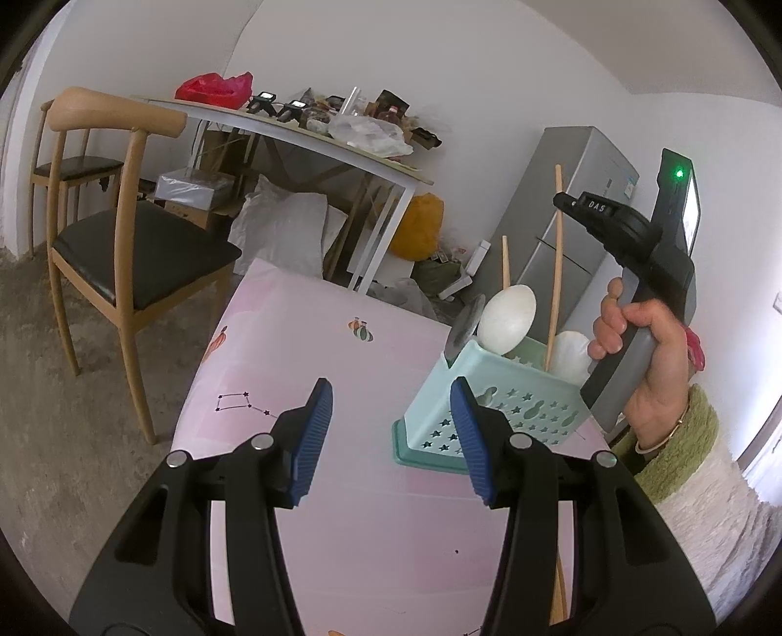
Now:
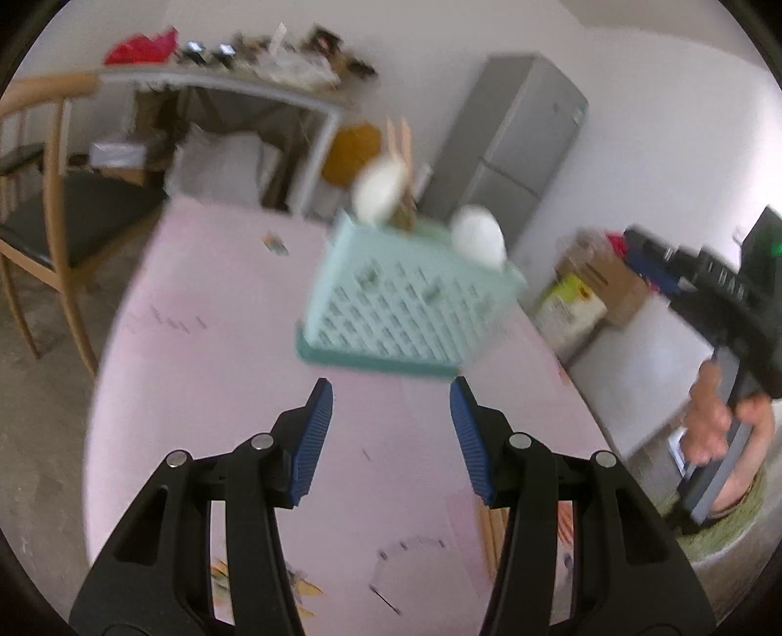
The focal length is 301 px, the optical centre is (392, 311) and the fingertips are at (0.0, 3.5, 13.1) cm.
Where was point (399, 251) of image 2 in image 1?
[515, 376]
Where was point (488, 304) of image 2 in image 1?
[574, 417]
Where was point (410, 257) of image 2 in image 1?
[523, 381]
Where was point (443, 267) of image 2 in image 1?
[547, 391]
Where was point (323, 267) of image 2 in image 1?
[431, 377]
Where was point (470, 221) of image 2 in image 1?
[569, 342]
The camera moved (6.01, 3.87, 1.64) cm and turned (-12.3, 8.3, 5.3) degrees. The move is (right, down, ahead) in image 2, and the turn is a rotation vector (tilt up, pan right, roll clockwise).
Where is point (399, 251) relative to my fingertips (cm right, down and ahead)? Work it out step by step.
In image 1: (515, 376)
Lens distortion: too large to triangulate
Depth ~ 21.6 cm
Right of the camera = (x - centre x) * depth / focal length = (399 - 392) * 21.6 / 301 = 0.5 cm
Down from the camera = (y - centre y) * depth / focal length = (251 - 311) * 21.6 / 301 = -4.3 cm
Offset = (right, down, depth) - fingertips = (0.5, -4.3, 21.6) - (0.0, 3.5, 13.1) = (0.5, -7.8, 8.5) cm
If I closed now, would that point be between the fingertips? no
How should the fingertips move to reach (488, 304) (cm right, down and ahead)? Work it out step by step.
In image 1: (574, 417)
Lens distortion: too large to triangulate
Depth ~ 27.3 cm
Right of the camera ~ 9.0 cm
Down from the camera ~ -0.7 cm
Offset = (right, down, depth) - fingertips = (9.0, -0.7, 27.3) - (0.0, 3.5, 13.1) = (9.0, -4.2, 14.2) cm
If I closed now, would that point be between the fingertips? no
